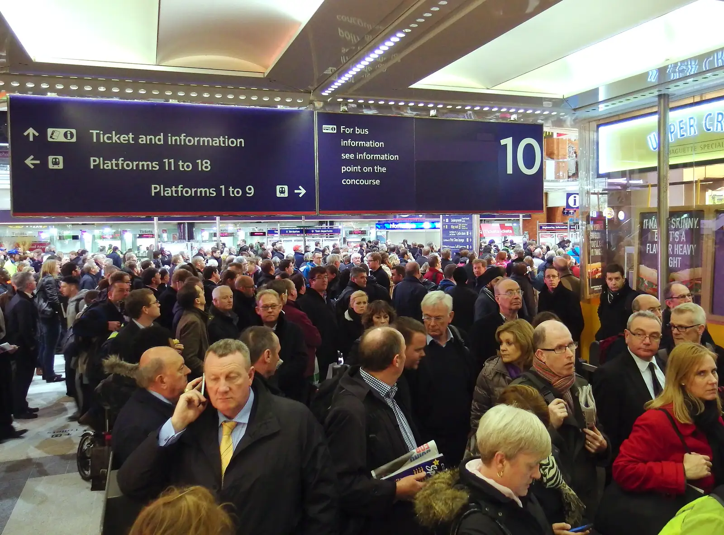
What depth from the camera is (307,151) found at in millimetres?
4273

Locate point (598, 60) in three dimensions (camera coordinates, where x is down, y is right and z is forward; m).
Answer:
(-1.75, 2.00, 4.51)

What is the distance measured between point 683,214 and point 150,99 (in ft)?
17.8

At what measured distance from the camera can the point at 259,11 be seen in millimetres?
3184

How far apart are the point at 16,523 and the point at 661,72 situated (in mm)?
6534

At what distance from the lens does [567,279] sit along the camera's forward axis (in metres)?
7.44

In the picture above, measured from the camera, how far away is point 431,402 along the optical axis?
12.1ft

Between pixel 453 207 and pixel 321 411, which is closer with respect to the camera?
pixel 321 411

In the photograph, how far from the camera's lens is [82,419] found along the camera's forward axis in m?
4.92

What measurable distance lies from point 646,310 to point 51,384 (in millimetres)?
8998

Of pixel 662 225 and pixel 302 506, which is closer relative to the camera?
pixel 302 506

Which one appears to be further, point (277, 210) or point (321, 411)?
point (277, 210)

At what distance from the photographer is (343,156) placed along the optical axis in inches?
172

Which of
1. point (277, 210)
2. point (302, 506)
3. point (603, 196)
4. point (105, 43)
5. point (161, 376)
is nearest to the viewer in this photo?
point (302, 506)

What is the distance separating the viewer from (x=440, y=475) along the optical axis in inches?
81.6

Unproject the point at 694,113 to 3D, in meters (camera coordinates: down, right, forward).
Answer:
(-1.68, 3.63, 5.81)

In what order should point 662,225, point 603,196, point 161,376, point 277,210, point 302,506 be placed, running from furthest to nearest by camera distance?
point 603,196
point 662,225
point 277,210
point 161,376
point 302,506

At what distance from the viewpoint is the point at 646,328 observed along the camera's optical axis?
3545 mm

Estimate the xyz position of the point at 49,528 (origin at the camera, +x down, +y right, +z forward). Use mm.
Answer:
(2155, -2585, 4402)

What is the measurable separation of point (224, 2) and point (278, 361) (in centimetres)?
230

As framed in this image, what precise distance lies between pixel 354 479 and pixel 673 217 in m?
5.07

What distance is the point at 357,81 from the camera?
12.9 feet

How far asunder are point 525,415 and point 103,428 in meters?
4.33
